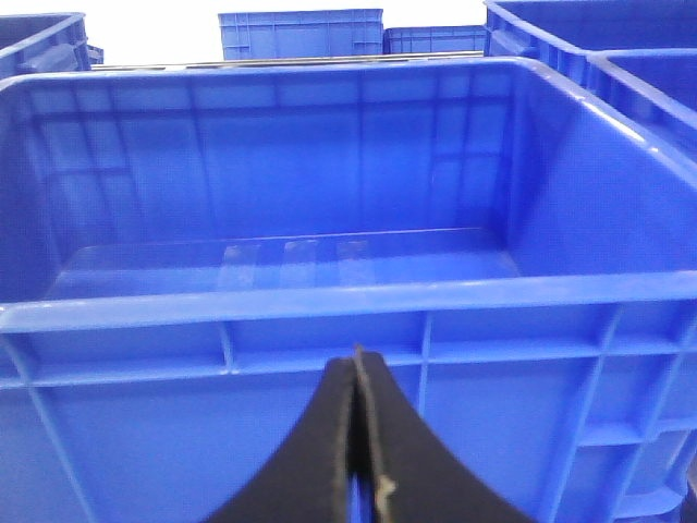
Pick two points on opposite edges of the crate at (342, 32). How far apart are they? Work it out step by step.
Actual size: about 36.0 cm
Opposite edges: (223, 36), (382, 31)
Size in pixels = sqrt((382 - 223)^2 + (36 - 31)^2) = 159 px
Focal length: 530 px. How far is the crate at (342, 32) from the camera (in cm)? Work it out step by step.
Depth = focal length * actual size / size in pixels = 530 * 36.0 / 159 = 120.0 cm
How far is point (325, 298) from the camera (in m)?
0.166
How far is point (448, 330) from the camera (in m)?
0.177
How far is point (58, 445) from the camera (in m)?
0.189
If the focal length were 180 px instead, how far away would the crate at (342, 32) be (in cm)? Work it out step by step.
Depth = focal length * actual size / size in pixels = 180 * 36.0 / 159 = 40.8 cm
